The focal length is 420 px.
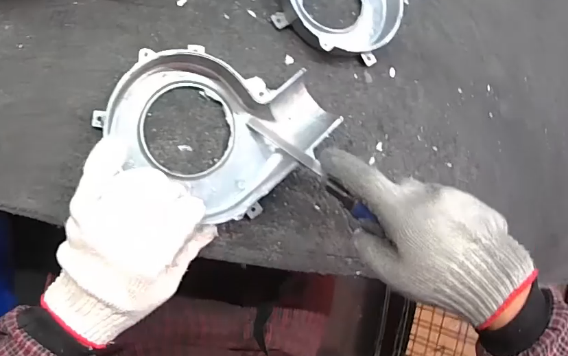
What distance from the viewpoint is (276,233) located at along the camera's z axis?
40.2 cm

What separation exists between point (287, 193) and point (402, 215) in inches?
5.42

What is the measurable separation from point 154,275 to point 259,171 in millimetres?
144

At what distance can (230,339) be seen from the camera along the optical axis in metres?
0.485

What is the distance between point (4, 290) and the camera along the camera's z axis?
20.75 inches

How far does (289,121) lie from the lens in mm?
408

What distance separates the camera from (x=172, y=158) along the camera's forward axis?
14.49 inches

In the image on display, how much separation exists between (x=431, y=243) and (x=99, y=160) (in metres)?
0.259

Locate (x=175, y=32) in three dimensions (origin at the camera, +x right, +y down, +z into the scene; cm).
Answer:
(-10.0, -13.6, 37.0)

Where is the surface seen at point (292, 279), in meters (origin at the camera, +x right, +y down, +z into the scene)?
(0.015, 0.147, 0.604)

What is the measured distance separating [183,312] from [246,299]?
9.2cm

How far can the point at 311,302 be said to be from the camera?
0.607 metres

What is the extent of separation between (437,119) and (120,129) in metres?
0.355

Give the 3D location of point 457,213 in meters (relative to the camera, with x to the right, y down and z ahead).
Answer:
(0.127, 0.029, 0.291)

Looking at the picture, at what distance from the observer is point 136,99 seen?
0.355 meters

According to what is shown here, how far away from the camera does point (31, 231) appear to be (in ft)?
1.765

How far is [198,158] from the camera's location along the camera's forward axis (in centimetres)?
37.6
